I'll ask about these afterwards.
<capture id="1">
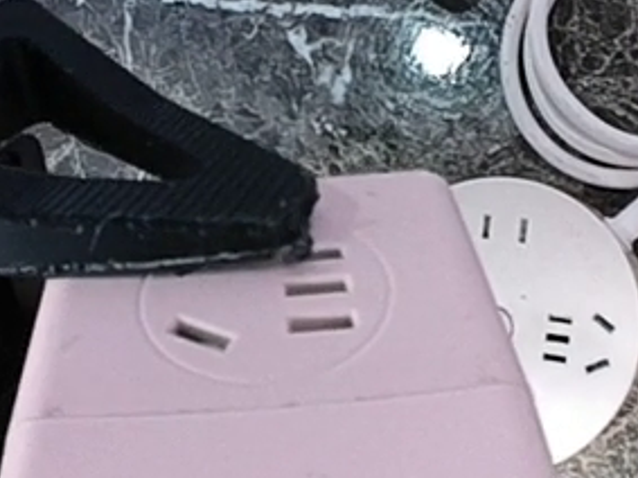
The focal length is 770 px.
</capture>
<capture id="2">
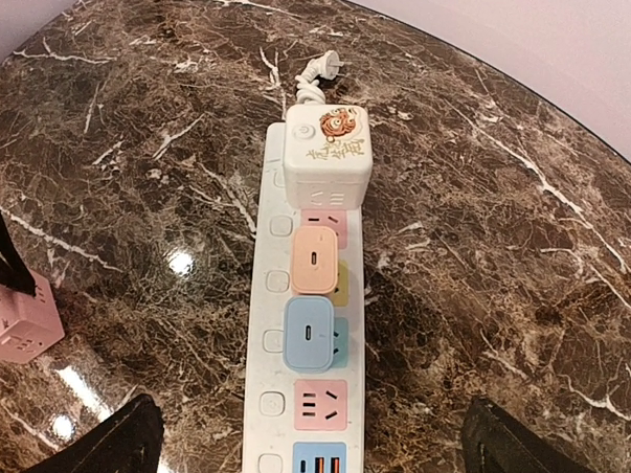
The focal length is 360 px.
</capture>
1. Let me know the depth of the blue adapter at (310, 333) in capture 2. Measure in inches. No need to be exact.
Approximately 8 inches.
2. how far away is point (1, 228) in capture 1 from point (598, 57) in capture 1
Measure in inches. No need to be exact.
Approximately 9 inches.
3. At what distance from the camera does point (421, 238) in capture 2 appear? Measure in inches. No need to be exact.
Approximately 12 inches.
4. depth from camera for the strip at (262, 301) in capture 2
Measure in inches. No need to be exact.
Approximately 9 inches.
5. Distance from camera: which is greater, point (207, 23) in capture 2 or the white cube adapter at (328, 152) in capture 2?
Point (207, 23) in capture 2.
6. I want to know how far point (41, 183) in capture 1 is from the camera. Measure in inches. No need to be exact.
Approximately 4 inches.
